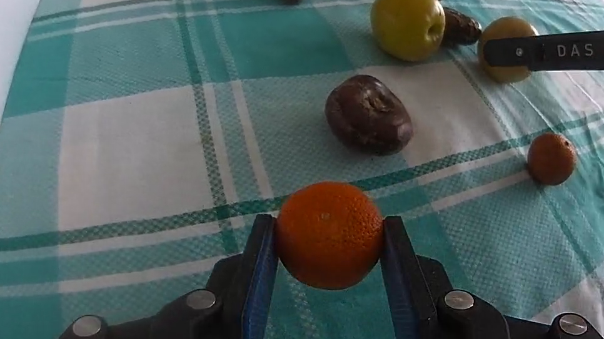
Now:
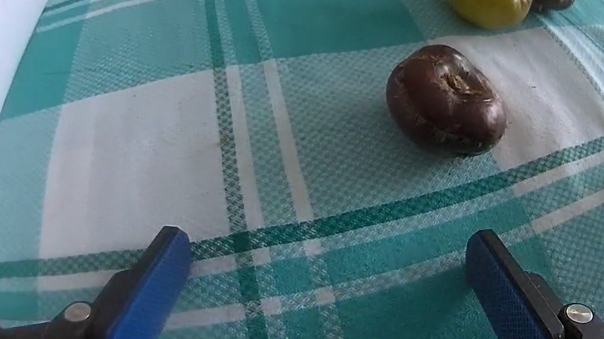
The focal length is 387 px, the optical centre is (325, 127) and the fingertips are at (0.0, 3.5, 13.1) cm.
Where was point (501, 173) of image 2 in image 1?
[409, 169]
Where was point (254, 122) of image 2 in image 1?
[227, 127]
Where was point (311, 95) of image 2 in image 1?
[267, 109]
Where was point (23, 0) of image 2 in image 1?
[18, 10]
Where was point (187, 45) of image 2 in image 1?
[168, 63]
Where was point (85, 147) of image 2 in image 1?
[91, 142]
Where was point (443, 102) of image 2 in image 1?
[366, 117]
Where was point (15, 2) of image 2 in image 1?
[12, 11]
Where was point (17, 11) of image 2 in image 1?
[14, 20]
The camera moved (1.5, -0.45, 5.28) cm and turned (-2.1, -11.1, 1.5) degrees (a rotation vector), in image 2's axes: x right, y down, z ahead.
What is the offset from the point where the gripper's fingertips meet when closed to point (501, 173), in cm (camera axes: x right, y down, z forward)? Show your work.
Match in image 1: (409, 169)
Lens distortion: too large to triangulate
Estimated depth ~ 13.6 cm
Right of the camera ~ 6.7 cm
Down from the camera ~ 1.8 cm
From the fingertips = (right, down, depth) - fingertips = (6.7, 1.8, 13.6) - (0.0, 3.5, 13.1) = (6.7, -1.7, 0.5) cm
If I closed now, would that point be between the fingertips? no
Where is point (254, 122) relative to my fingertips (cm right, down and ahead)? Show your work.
Match in image 1: (227, 127)
Lens distortion: small
Corrected for the turn = (227, 127) rotated by (2.1, 11.1, -1.5) degrees = (304, 115)
Shift in x = 304 - 254 = 50 px
Pixels from centre = 304 - 325 = -21 px
Depth = (focal length * move right - pixels from centre * move ahead) / shift = (387 * 1.5 - (-21) * 5.28) / 50 = (580.5 - (-110.88)) / 50 = 691.38 / 50 = 13.8 cm
Right of the camera = (x - centre x) * depth / focal length = (254 - 325) * 13.8 / 387 = -2.5 cm
Down from the camera = (y - centre y) * depth / focal length = (122 - 127) * 13.8 / 387 = -0.2 cm
From the fingertips = (right, down, depth) - fingertips = (-2.5, -0.2, 13.8) - (0.0, 3.5, 13.1) = (-2.5, -3.7, 0.7) cm
If I closed now, would that point be between the fingertips? no
